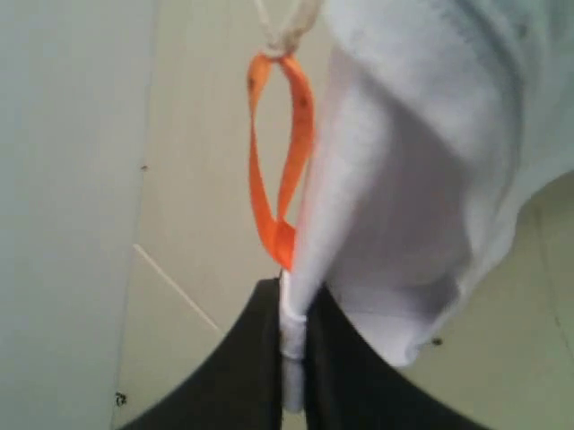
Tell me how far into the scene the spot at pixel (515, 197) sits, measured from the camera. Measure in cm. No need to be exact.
26 cm
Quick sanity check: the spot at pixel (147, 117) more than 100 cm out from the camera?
No
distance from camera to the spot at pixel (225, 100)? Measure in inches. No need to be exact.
16 in
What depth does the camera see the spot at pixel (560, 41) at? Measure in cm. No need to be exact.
23 cm
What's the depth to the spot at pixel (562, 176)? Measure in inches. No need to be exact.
10 in
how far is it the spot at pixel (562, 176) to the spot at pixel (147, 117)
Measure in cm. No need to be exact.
41 cm
